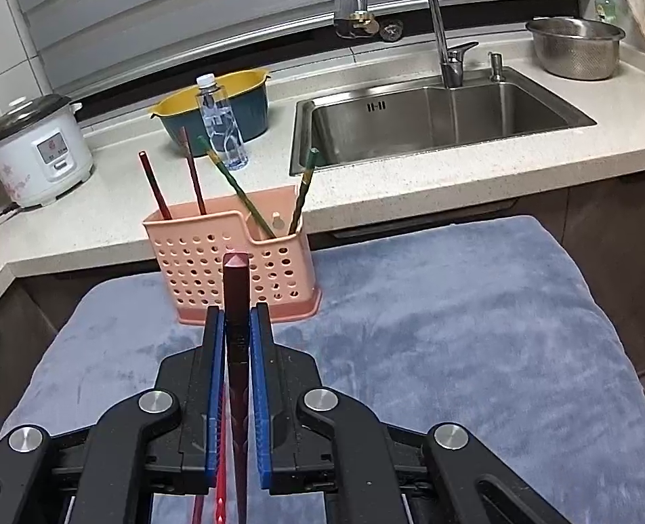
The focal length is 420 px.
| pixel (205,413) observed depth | 7.6 cm |
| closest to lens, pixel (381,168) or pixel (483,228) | pixel (483,228) |
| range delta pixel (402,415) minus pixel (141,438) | 29.2 cm |
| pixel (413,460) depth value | 7.0 cm |
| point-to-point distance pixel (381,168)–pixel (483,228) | 18.7 cm |
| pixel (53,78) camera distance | 100.2 cm |
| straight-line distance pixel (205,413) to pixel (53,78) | 135.0 cm |
